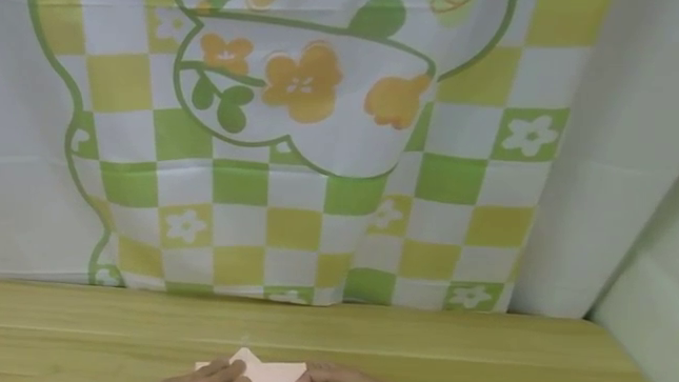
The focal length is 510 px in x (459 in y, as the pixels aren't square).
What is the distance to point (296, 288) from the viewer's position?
73.7 cm

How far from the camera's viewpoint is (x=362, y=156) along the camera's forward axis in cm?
62.5

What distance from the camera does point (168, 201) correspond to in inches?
25.25

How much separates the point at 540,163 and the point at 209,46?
0.41m

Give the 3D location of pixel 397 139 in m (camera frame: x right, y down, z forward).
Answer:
(0.063, -0.065, 0.620)

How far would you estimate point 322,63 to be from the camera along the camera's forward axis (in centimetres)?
57.3

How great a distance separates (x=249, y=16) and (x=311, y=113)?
0.14 metres

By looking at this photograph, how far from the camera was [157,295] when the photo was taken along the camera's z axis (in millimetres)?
725

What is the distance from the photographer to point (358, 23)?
548mm

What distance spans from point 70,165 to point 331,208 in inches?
13.58

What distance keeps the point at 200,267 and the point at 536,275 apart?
0.47 metres

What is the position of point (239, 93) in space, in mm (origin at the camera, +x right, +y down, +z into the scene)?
(-115, -126, 593)

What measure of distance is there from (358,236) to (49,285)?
0.48 meters

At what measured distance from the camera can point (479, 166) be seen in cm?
67.2

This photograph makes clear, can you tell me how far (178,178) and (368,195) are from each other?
241 millimetres

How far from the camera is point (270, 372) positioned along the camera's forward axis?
54.7cm

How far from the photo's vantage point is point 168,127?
60.0 cm

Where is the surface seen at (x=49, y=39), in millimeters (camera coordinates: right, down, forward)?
(-309, -185, 505)
